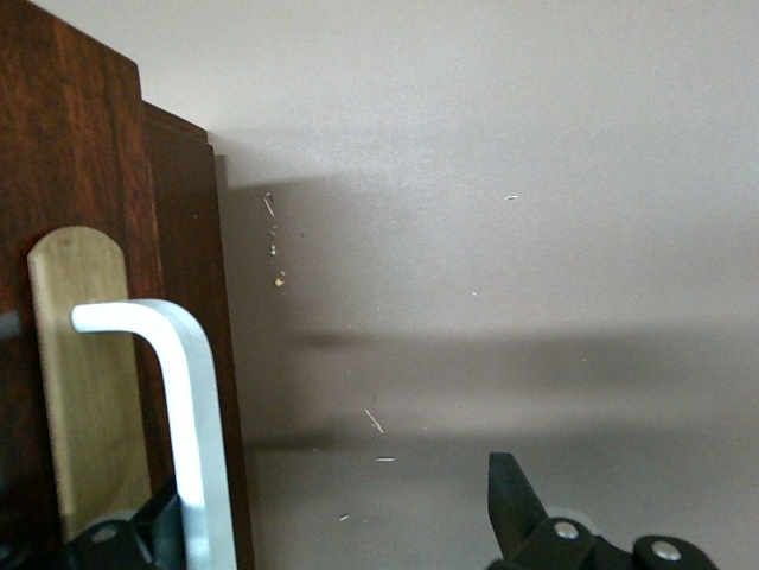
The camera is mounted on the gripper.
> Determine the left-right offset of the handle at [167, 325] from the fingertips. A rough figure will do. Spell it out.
forty-six millimetres left
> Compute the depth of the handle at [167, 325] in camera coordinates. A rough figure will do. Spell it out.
one hundred twenty millimetres
